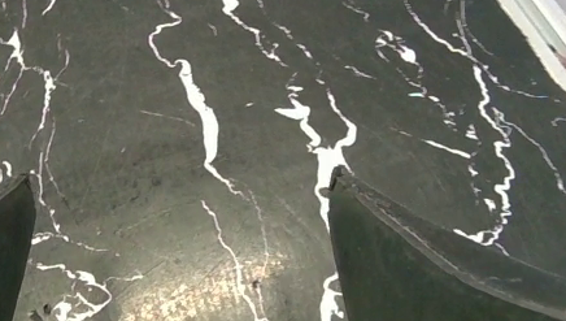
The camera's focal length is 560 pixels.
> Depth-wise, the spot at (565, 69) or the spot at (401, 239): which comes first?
The spot at (401, 239)
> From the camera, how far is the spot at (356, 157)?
23.3 centimetres
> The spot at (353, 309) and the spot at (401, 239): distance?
3.6 centimetres
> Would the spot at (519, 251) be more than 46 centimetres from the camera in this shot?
No
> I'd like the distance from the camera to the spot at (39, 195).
20.8 centimetres
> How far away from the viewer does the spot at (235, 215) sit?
21.7 centimetres
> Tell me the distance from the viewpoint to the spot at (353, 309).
13.4 centimetres
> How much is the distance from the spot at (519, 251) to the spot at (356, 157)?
6.7 centimetres
